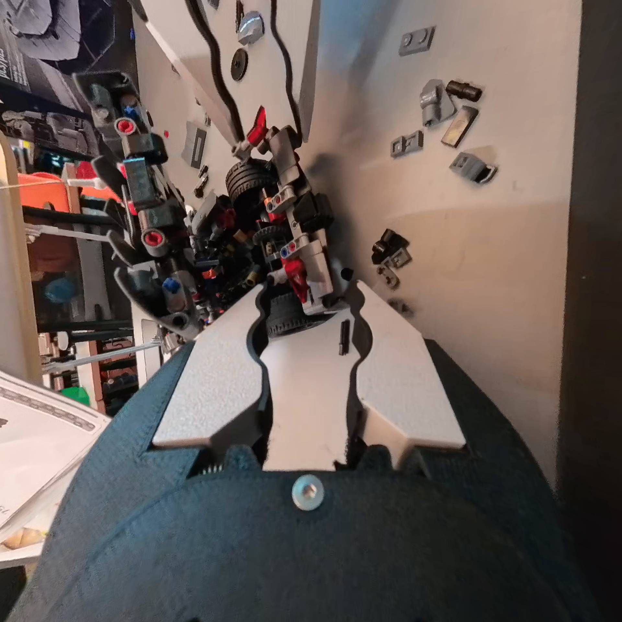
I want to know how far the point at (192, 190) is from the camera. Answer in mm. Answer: I'd estimate 322 millimetres.
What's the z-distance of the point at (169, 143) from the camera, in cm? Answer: Depth: 35.5 centimetres.
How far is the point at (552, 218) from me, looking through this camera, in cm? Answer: Roughly 10.8 centimetres.
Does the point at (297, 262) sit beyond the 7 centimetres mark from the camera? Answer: Yes
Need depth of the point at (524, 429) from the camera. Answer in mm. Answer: The point at (524, 429) sits about 121 millimetres away.
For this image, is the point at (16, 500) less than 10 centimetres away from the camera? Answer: No
